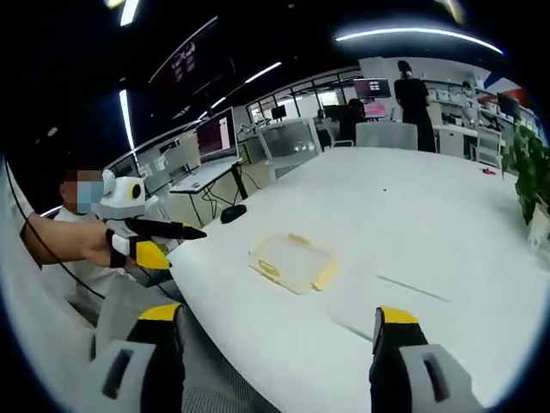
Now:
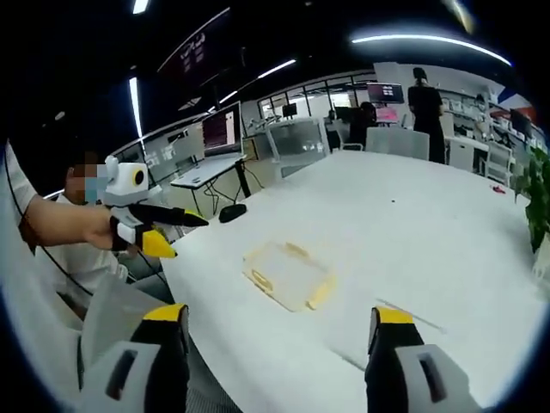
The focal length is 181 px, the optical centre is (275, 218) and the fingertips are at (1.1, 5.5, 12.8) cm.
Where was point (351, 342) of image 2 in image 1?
[357, 316]
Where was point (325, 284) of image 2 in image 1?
[328, 267]
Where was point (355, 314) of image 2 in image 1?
[360, 291]
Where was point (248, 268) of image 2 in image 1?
[255, 259]
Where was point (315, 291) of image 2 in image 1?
[319, 274]
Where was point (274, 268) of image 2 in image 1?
[279, 258]
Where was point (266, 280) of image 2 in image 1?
[274, 268]
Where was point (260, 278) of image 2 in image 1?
[268, 267]
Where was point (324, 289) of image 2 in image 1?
[327, 271]
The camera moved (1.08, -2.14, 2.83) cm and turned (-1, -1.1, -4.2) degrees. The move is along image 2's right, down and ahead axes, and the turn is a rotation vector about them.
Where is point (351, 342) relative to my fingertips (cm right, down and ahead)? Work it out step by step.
In image 1: (357, 316)
Lens distortion: too large to triangulate
Estimated depth ≈ 19.0 cm
Right of the camera ≈ 10.3 cm
Down from the camera ≈ 17.0 cm
From the fingertips = (right, down, depth) − fingertips = (10.3, 17.0, 19.0) − (1.1, 5.5, 12.8) = (9.2, 11.5, 6.2) cm
Between the fingers? no
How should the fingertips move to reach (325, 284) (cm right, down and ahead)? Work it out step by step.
In image 1: (328, 267)
Lens distortion: too large to triangulate
Estimated depth ≈ 29.2 cm
Right of the camera ≈ 8.6 cm
Down from the camera ≈ 11.4 cm
From the fingertips = (right, down, depth) − fingertips = (8.6, 11.4, 29.2) − (1.1, 5.5, 12.8) = (7.5, 5.9, 16.4) cm
Between the fingers? no
